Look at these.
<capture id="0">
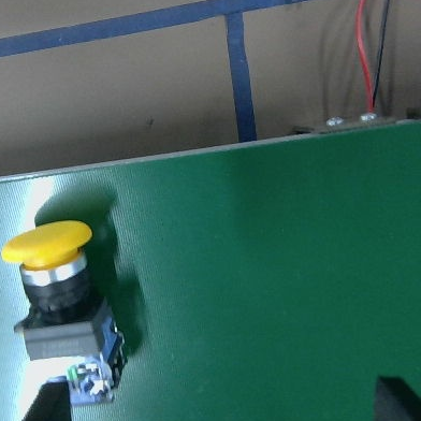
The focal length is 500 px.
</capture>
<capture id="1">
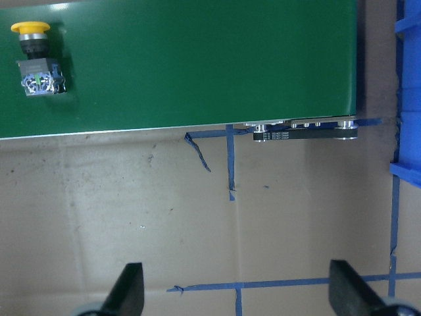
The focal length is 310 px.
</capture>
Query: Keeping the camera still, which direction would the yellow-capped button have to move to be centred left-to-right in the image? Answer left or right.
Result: right
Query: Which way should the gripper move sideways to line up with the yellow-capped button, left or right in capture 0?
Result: left
